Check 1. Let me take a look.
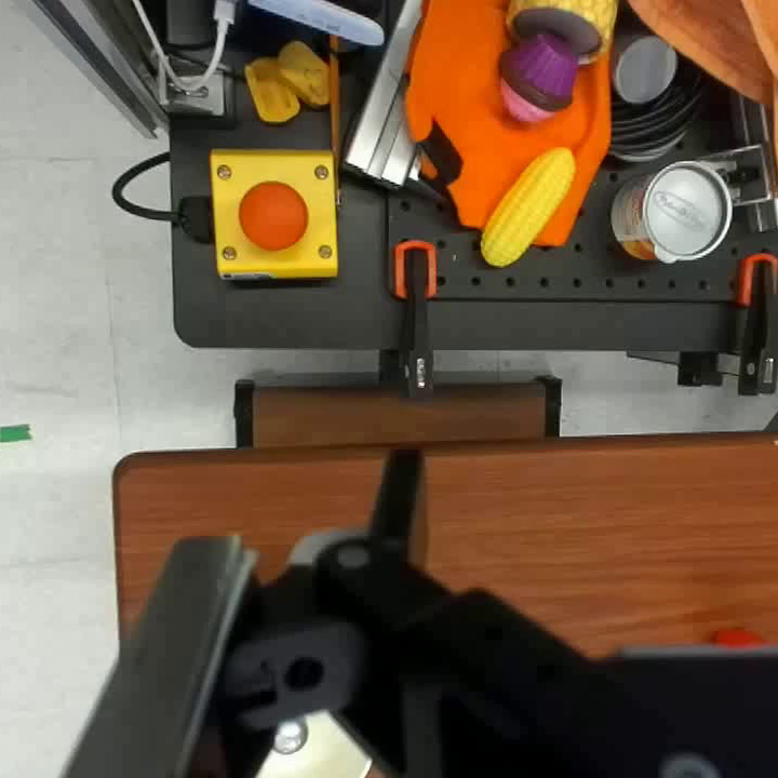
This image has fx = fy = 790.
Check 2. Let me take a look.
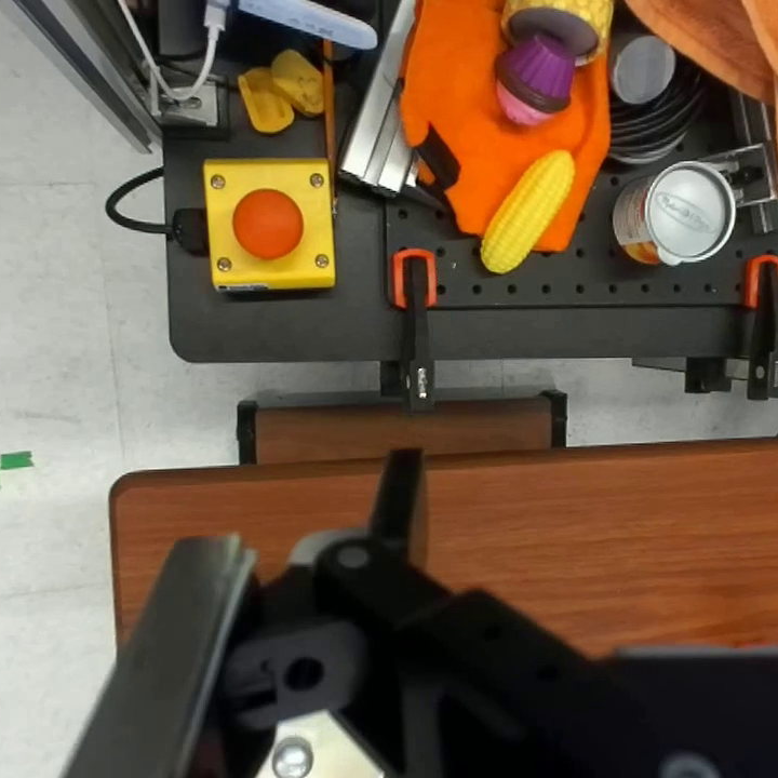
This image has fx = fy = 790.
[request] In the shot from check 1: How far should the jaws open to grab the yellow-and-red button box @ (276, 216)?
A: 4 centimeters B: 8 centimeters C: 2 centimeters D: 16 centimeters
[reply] B: 8 centimeters
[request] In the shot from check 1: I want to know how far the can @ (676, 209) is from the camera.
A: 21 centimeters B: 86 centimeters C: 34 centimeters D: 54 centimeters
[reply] D: 54 centimeters
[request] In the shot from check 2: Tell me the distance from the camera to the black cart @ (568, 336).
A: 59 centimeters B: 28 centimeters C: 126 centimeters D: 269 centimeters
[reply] A: 59 centimeters
